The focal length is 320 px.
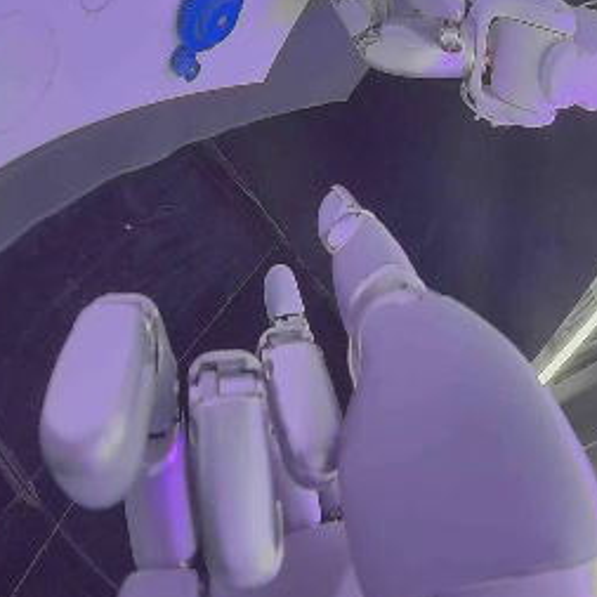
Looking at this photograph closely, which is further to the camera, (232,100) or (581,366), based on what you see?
(581,366)

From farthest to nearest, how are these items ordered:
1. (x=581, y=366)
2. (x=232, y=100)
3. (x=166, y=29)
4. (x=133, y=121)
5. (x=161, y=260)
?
(x=581, y=366), (x=161, y=260), (x=232, y=100), (x=133, y=121), (x=166, y=29)

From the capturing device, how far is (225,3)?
221 mm

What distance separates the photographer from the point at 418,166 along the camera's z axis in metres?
0.993

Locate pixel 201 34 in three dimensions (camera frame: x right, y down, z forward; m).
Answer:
(-0.087, -0.173, 0.232)

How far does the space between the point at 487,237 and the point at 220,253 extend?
0.919 meters

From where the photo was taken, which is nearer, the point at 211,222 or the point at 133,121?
the point at 133,121

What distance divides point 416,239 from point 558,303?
67.6 centimetres

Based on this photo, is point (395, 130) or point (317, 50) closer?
point (317, 50)

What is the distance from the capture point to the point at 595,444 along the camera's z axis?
1.882 meters

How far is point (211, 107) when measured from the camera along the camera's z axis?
0.367 metres

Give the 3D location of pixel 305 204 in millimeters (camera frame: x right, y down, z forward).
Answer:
(19, -259, 1089)

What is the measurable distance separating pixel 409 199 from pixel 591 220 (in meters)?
0.781

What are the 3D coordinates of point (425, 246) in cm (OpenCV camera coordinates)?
(45.0, -15.5, 107.5)

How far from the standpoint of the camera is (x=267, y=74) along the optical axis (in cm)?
41.1

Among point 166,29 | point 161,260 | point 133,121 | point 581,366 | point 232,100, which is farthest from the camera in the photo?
point 581,366

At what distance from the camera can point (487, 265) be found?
1.050 meters

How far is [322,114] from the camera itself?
3.220 feet

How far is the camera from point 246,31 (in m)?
0.304

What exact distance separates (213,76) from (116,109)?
12.1cm

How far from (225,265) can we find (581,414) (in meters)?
3.168

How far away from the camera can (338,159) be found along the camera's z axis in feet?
3.373

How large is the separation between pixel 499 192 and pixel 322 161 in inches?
24.86
